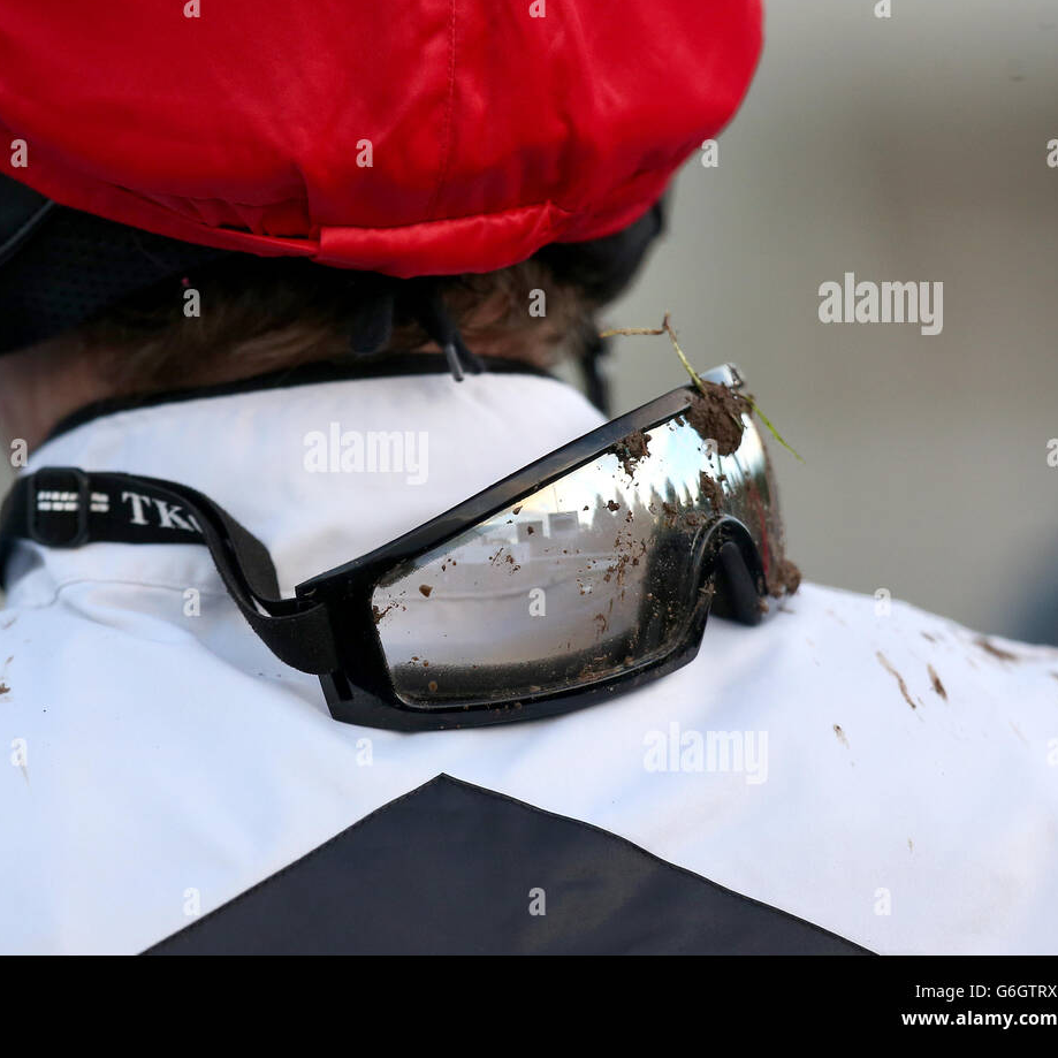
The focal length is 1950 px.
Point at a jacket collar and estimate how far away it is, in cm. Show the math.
Pixel: (305, 469)
Opposite edges: (13, 558), (596, 410)
Apparent size = sqrt((596 - 13)^2 + (558 - 410)^2) = 601 px
True size: about 14.8 cm
Depth = focal length * true size / apparent size = 1950 * 14.8 / 601 = 48.0 cm
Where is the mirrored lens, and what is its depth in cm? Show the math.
Pixel: (570, 575)
Opposite edges: (390, 674), (768, 466)
Apparent size = sqrt((768 - 390)^2 + (674 - 466)^2) = 431 px
True size: about 9.9 cm
Depth = focal length * true size / apparent size = 1950 * 9.9 / 431 = 44.8 cm
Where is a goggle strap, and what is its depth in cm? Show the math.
Pixel: (165, 524)
Opposite edges: (15, 481), (329, 623)
Apparent size = sqrt((329 - 15)^2 + (623 - 481)^2) = 345 px
True size: about 8.4 cm
Depth = focal length * true size / apparent size = 1950 * 8.4 / 345 = 47.5 cm
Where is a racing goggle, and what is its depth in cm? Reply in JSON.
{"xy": [487, 569], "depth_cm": 43.8}
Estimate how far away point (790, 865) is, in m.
0.437
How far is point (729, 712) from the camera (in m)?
0.465
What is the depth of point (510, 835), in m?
0.431
